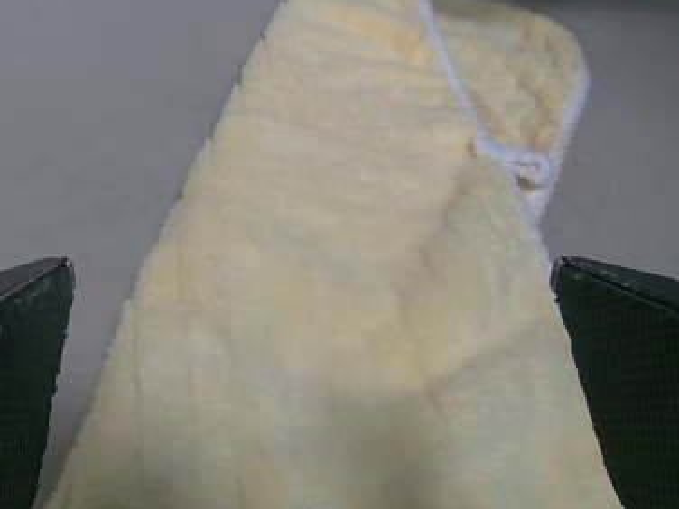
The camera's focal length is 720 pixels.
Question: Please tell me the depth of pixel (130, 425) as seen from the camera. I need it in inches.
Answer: 6.2in.

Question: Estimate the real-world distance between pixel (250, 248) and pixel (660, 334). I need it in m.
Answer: 0.142m.

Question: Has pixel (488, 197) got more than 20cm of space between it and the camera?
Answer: Yes.

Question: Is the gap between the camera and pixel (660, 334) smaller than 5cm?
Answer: No.

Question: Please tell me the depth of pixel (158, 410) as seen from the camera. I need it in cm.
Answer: 16.2cm.

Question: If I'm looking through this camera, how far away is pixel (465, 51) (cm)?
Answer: 35.6cm.

